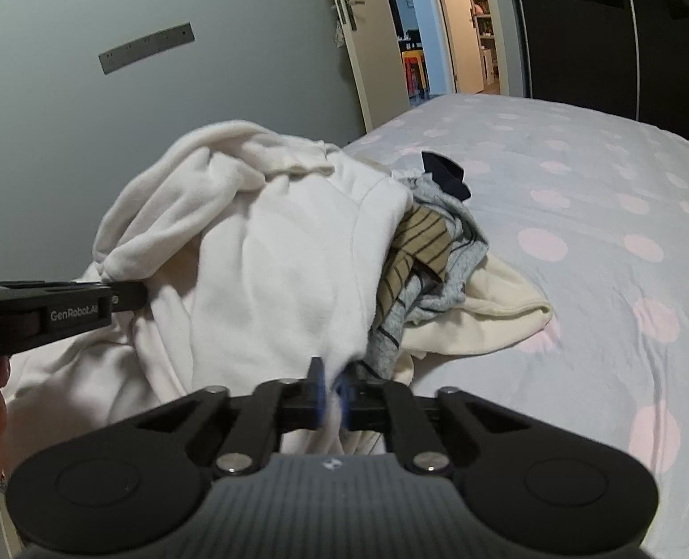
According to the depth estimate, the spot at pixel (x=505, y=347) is 10.7 inches from the camera.
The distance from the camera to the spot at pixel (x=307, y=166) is 9.8 inches.
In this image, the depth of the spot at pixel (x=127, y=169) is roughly 36.9 inches.
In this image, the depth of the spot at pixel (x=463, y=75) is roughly 94.2 inches.
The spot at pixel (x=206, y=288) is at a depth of 6.3 inches.
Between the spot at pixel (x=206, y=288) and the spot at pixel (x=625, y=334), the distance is 14.0 inches.
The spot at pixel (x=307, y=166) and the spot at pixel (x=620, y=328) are 12.9 inches apart.
